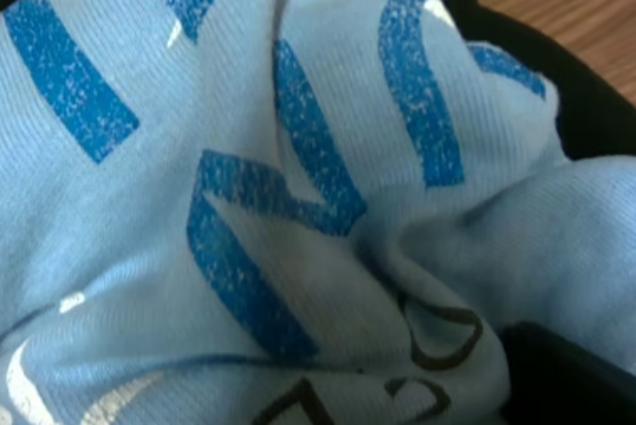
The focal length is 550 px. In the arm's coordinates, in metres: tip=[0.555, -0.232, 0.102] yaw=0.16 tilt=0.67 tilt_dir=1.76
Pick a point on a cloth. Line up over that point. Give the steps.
Cloth: pixel (232, 187)
Going straight down, the gripper lands at: (239, 350)
Gap right in the picture ~ -0.001 m
Gap up in the picture ~ 0.026 m
Picture right, in the arm's axes = (cos(yaw), sin(yaw)) = (cos(0.16), sin(0.16)) = (0.987, 0.159)
Picture up, in the arm's axes = (-sin(yaw), cos(yaw)) = (-0.159, 0.987)
Move = gap right * picture right + gap up * picture up = -0.001 * (0.987, 0.159) + 0.026 * (-0.159, 0.987) = (-0.005, 0.026) m
Target = tip + move = (0.555, -0.232) + (-0.005, 0.026) = (0.550, -0.206) m
Length of the move = sqrt((-0.005)**2 + 0.026**2) = 0.026 m
Lined up before moving (within 0.02 m)? 0.026 >= 0.02, so no
